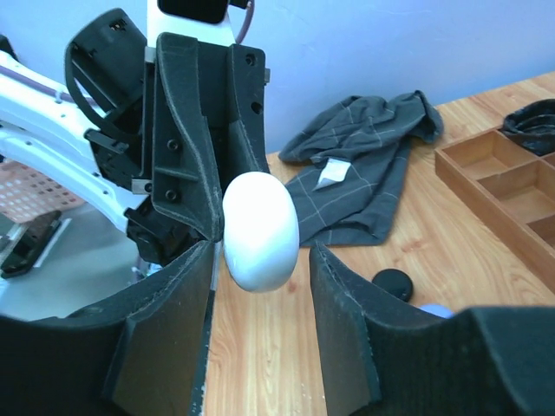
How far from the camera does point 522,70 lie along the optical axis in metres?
0.647

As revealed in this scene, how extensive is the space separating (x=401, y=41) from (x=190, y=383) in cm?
66.8

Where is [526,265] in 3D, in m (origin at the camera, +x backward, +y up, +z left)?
(-0.377, -0.068, -0.284)

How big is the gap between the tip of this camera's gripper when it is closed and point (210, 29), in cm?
14.8

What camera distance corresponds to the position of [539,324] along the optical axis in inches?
1.32

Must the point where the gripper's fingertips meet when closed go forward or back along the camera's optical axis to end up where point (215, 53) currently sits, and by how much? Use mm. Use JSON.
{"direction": "forward", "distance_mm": 48}

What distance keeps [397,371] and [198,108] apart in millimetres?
158

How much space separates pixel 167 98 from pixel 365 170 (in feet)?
1.361

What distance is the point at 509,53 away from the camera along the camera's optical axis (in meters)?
0.627

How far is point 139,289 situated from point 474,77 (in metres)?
0.760

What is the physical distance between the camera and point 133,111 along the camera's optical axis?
27.5 centimetres

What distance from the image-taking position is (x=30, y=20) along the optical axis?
1.847 feet

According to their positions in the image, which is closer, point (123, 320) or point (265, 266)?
point (123, 320)

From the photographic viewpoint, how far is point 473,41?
0.613m

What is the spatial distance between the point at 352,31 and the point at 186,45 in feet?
1.658

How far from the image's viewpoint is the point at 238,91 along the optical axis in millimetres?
192

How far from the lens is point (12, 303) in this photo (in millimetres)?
619

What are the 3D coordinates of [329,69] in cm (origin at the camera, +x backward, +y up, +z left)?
(-64.3, 26.0, -10.3)

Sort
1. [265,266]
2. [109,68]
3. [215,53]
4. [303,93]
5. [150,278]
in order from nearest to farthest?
[150,278]
[265,266]
[215,53]
[109,68]
[303,93]

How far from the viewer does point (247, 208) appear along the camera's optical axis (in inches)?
5.10

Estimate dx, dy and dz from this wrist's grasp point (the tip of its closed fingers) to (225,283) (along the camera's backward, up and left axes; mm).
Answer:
(-350, -96, 67)

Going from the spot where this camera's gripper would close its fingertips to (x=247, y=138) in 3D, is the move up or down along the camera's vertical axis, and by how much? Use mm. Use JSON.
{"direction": "up", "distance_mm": 56}

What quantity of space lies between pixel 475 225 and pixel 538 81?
0.386 m

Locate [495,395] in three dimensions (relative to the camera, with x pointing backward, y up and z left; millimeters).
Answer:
(-31, -18, -21)

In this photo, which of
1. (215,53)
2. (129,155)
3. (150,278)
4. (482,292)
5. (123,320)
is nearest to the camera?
(123,320)

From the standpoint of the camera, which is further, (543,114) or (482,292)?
(543,114)

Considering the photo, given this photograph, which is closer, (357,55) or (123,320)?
(123,320)
